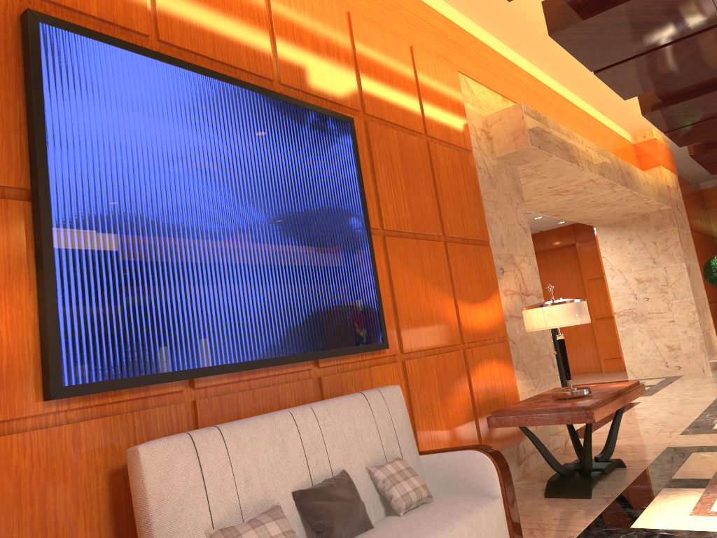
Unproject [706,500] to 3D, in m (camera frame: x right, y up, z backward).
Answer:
(2.02, -1.49, -3.60)

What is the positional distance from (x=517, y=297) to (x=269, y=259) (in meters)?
3.12

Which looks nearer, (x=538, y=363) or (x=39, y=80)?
(x=39, y=80)

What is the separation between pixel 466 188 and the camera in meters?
5.12

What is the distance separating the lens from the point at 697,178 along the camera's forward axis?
52.0ft

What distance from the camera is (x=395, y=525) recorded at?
8.58 ft

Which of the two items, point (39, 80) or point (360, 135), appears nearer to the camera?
point (39, 80)

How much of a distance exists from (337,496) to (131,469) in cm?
86

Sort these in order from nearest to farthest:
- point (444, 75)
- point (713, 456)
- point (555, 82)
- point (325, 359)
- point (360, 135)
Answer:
point (325, 359), point (360, 135), point (713, 456), point (444, 75), point (555, 82)

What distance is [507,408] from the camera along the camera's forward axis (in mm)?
4289

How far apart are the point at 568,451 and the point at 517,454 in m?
0.92

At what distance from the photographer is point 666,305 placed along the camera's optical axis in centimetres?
1049

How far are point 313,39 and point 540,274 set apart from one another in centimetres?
1079

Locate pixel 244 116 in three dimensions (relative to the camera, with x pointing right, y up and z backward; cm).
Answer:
(-58, 65, -314)

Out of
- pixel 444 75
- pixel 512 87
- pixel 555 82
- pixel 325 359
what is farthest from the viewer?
pixel 555 82

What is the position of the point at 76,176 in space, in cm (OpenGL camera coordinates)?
(-107, 25, -235)

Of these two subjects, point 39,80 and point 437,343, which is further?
point 437,343

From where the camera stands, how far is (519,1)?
19.4ft

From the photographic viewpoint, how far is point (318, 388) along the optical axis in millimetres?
3233

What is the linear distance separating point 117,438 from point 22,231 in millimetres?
827

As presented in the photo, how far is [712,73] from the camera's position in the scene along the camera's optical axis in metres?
6.33

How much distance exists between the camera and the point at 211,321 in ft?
8.83

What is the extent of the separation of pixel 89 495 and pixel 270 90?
6.95ft
